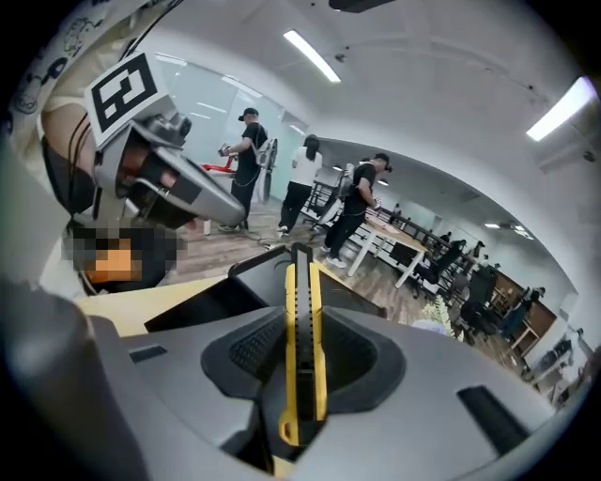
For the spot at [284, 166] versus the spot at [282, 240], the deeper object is the spot at [284, 166].
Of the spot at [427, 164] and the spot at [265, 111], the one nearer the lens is the spot at [427, 164].
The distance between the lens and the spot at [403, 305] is 1.58m.
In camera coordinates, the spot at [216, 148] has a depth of 2.25m.
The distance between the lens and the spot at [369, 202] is 1.50m.
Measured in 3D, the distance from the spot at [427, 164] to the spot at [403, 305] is 2.59m.
